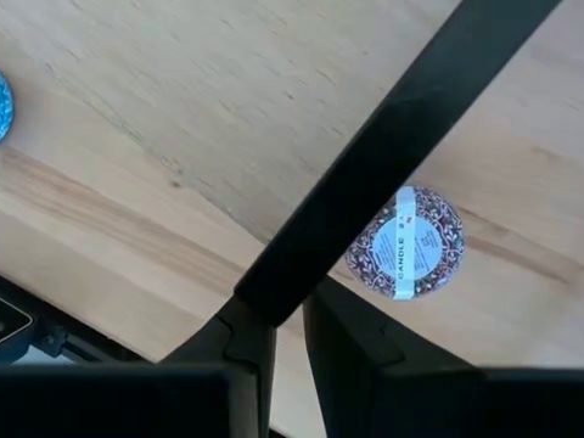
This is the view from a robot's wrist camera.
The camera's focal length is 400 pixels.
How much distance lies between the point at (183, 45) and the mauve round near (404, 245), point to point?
~6.9 inches.
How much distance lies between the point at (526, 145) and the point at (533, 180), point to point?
~0.8 inches.
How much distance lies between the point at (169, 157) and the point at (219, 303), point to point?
~4.0 inches.
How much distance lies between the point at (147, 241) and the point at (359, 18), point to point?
~7.4 inches.
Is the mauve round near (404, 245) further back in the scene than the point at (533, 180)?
No.
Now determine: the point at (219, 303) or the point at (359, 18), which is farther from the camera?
The point at (219, 303).
